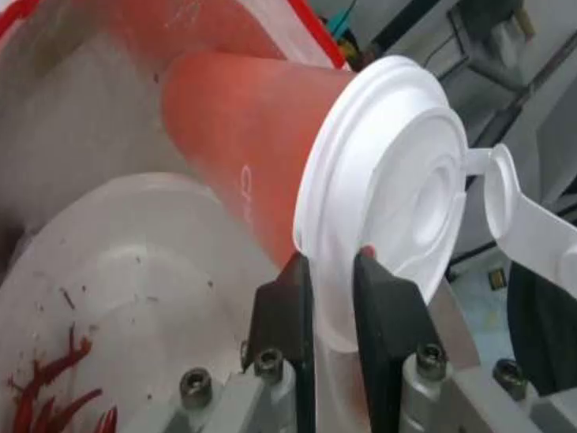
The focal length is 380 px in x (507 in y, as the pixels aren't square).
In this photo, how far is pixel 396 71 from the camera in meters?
0.136

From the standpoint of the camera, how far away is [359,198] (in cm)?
12.6

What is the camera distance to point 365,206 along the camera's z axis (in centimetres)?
12.6

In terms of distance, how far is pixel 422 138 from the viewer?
0.138 meters

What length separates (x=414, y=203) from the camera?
0.153 metres

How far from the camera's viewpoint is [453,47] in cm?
161.4

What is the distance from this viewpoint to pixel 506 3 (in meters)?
1.481

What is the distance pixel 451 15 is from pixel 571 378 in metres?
1.195

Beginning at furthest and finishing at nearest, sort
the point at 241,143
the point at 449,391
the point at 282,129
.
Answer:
the point at 241,143, the point at 282,129, the point at 449,391

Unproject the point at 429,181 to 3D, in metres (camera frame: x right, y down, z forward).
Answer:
(0.056, -0.010, 0.153)

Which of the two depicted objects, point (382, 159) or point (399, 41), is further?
point (399, 41)

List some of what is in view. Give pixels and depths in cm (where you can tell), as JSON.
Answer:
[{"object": "drink cup", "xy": [252, 147], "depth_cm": 17.4}, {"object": "round bowl", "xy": [118, 313]}]

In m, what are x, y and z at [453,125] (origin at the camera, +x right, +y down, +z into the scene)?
(0.064, -0.026, 0.148)

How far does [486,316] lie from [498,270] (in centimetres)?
9.9

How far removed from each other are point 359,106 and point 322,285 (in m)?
0.049

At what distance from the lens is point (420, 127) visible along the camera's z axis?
0.135 meters

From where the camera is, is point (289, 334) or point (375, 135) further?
point (375, 135)

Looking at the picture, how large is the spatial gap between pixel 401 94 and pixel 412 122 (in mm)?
10
